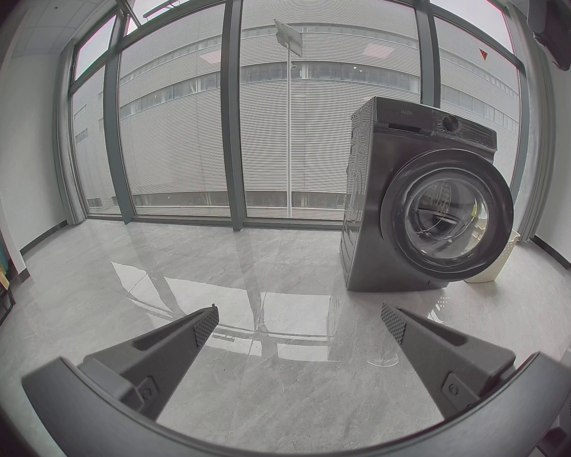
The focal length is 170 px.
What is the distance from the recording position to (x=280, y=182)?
4.482ft

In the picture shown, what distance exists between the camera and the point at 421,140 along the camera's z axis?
1.451 feet

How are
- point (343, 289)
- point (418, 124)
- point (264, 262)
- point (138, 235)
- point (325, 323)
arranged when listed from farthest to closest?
point (138, 235)
point (264, 262)
point (343, 289)
point (325, 323)
point (418, 124)

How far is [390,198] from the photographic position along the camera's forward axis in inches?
21.13

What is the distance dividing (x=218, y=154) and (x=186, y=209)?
667mm

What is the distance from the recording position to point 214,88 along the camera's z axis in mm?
1055

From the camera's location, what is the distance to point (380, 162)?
0.511 meters

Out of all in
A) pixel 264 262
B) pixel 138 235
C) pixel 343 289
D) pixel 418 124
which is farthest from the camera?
pixel 138 235

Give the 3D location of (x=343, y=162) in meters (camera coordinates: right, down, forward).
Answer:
(0.438, -0.501, 1.219)

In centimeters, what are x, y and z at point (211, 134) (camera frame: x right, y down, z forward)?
(-60.5, -74.9, 123.6)

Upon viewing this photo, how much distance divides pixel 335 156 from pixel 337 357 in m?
1.234

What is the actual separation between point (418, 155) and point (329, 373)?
809 mm

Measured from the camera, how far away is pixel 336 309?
0.726 meters

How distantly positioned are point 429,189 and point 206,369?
3.431ft

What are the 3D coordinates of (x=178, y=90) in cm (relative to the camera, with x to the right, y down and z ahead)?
(-92.6, -115.0, 107.5)

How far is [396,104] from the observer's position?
1.342 feet

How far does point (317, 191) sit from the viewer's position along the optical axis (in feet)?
4.450

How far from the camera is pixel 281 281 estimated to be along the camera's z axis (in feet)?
2.959

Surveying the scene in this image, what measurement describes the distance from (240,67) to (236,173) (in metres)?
0.840

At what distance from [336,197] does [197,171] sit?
1214mm

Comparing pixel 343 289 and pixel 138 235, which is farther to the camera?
pixel 138 235

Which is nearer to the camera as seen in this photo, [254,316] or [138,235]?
[254,316]

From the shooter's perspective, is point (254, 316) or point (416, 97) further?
point (416, 97)
